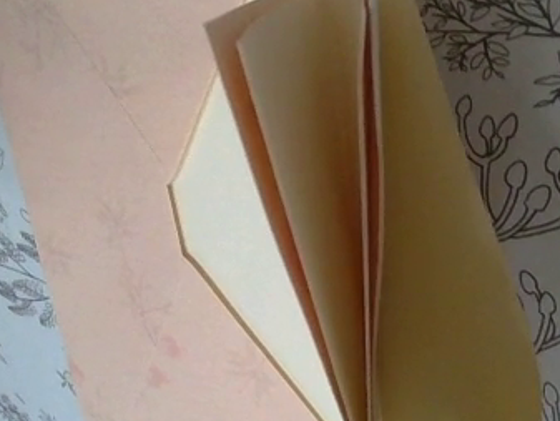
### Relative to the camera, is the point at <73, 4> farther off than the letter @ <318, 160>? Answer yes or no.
Yes

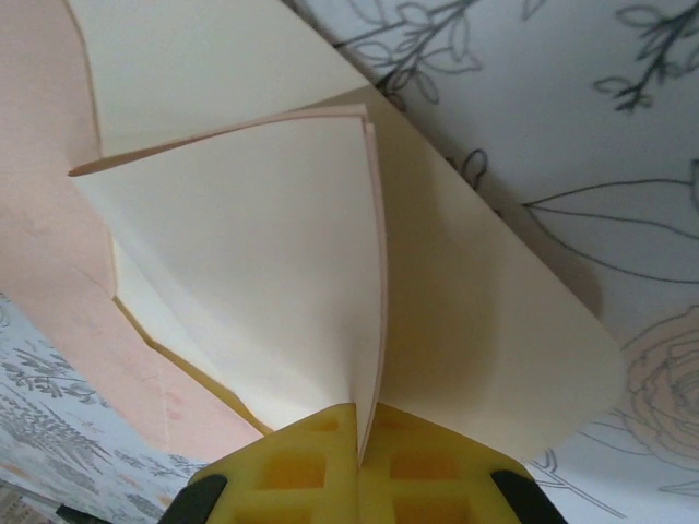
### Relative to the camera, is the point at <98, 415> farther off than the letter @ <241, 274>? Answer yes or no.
Yes

